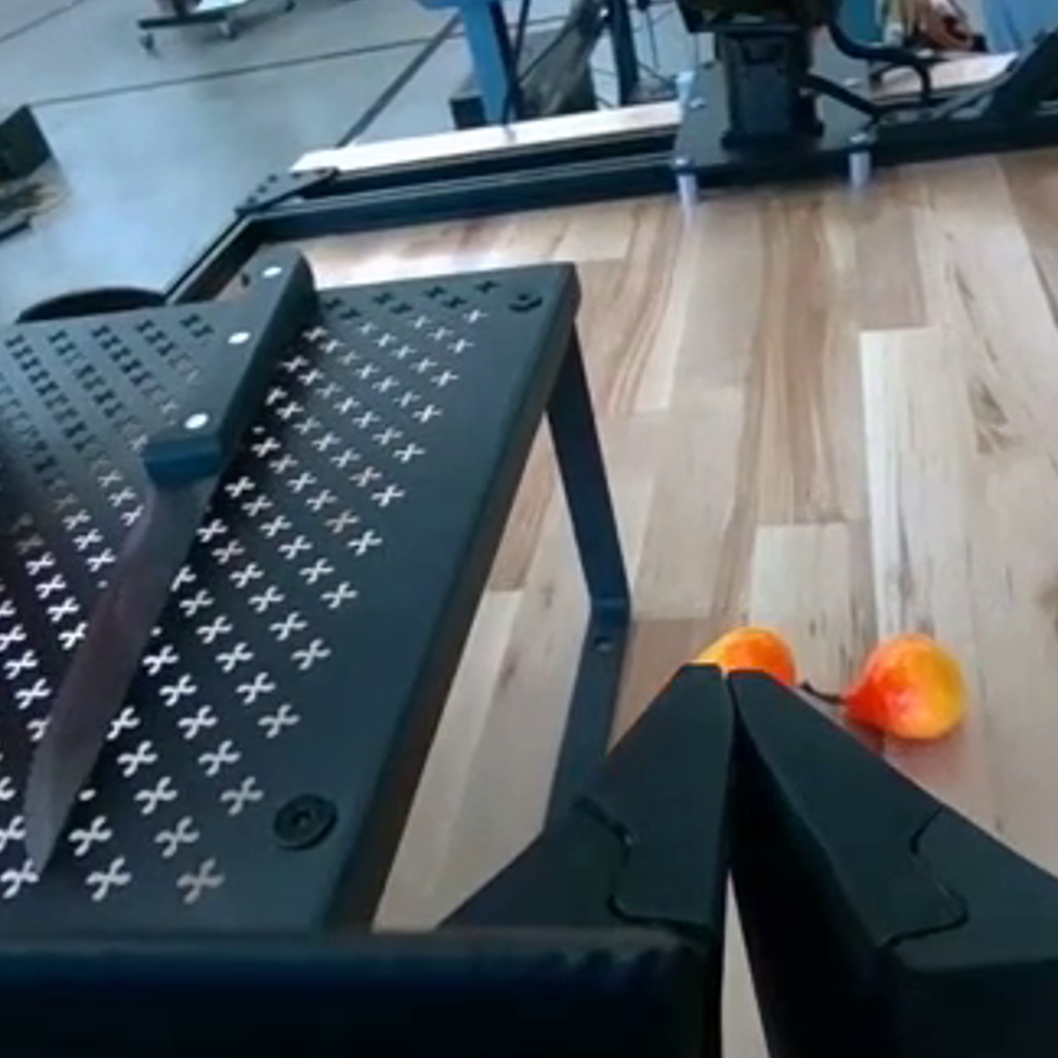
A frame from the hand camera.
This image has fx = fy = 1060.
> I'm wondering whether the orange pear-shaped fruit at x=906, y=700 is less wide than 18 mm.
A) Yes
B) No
B) No
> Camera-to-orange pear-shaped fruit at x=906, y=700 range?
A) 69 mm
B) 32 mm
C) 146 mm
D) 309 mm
D) 309 mm
